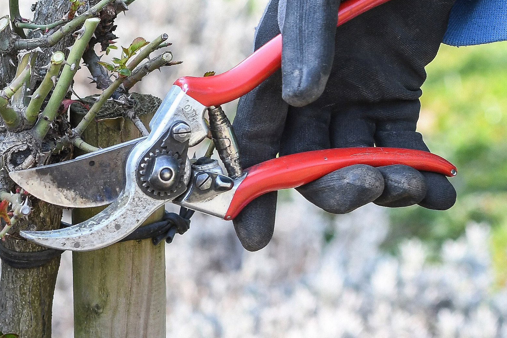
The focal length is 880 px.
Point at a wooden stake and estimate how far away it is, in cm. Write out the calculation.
Location: (118, 266)
Endpoints: (112, 119), (122, 336)
Size in pixels = √((122 - 112)² + (336 - 119)²) = 217 px
Real size ≈ 11.5 cm
Distance = focal length × real size / size in pixels = 880 × 11.5 / 217 = 46.6 cm
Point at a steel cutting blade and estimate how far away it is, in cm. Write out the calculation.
Location: (80, 178)
Endpoints: (19, 185), (145, 138)
Size in pixels = √((145 - 19)² + (185 - 138)²) = 134 px
Real size ≈ 6.0 cm
Distance = focal length × real size / size in pixels = 880 × 6.0 / 134 = 39.4 cm
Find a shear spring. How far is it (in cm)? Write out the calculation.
Location: (225, 141)
Endpoints: (213, 107), (237, 177)
Size in pixels = √((237 - 213)² + (177 - 107)²) = 74 px
Real size ≈ 3.5 cm
Distance = focal length × real size / size in pixels = 880 × 3.5 / 74 = 41.6 cm
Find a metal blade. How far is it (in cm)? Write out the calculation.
Location: (101, 224)
Endpoints: (25, 238), (164, 202)
Size in pixels = √((164 - 25)² + (238 - 202)²) = 144 px
Real size ≈ 6.4 cm
Distance = focal length × real size / size in pixels = 880 × 6.4 / 144 = 39.1 cm
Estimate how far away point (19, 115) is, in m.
0.38
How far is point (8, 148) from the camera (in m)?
0.38
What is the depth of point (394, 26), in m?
0.47
